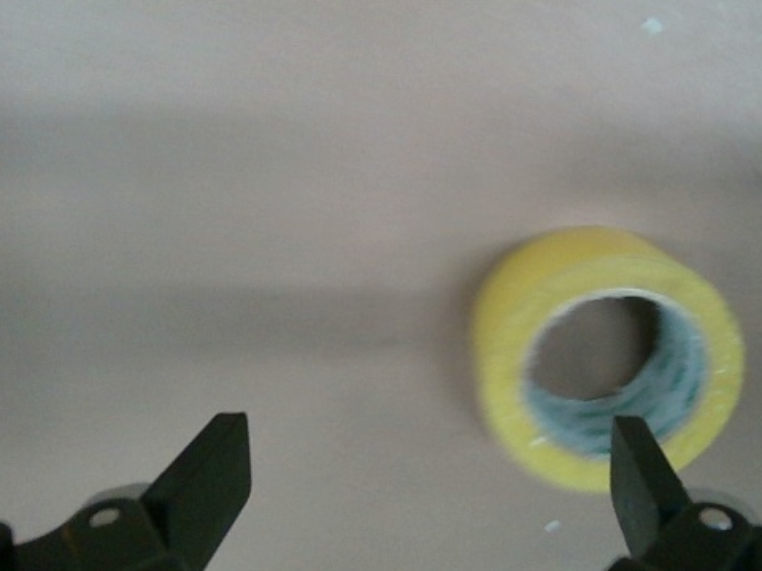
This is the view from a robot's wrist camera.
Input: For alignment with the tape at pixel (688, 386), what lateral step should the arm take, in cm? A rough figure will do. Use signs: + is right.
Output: +11
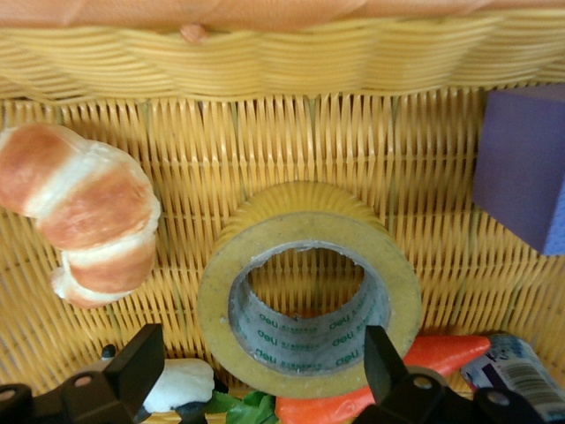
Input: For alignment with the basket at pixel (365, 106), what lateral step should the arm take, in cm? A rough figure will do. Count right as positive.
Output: +5
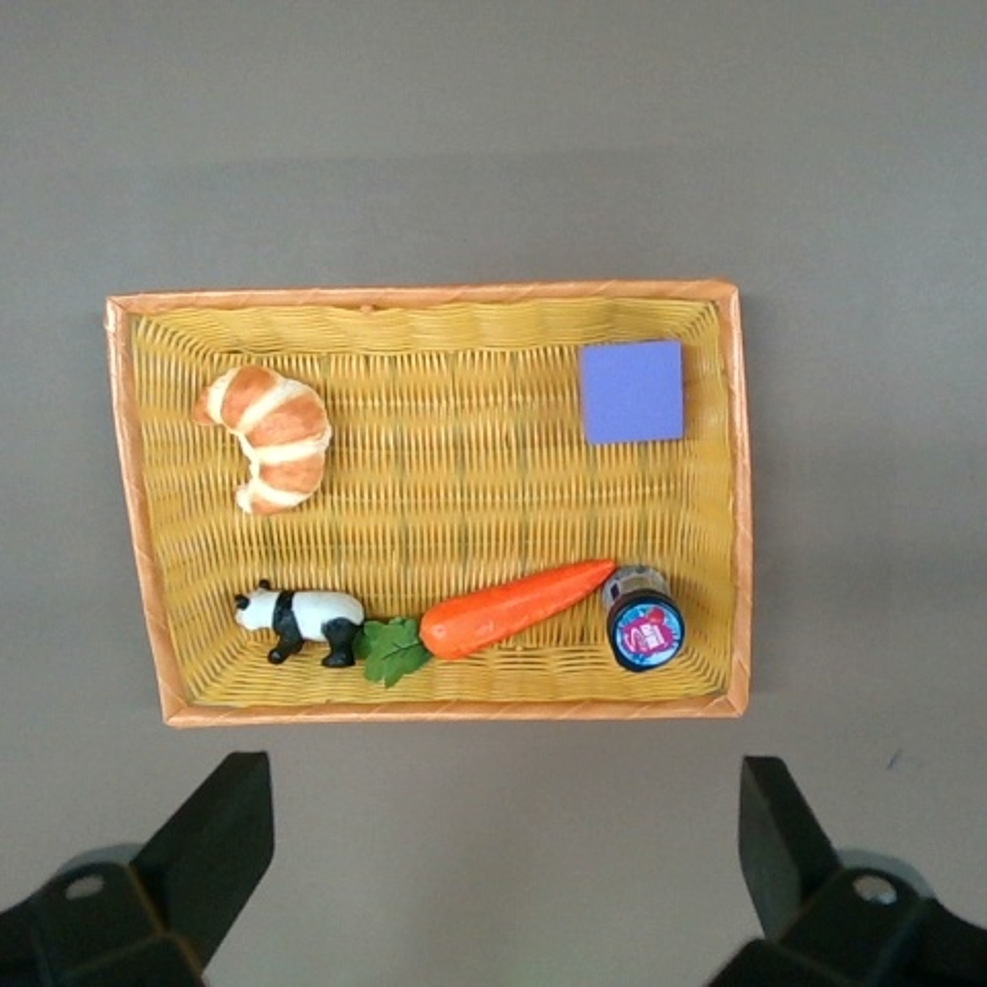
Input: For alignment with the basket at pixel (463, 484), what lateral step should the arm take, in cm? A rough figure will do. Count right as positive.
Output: -6
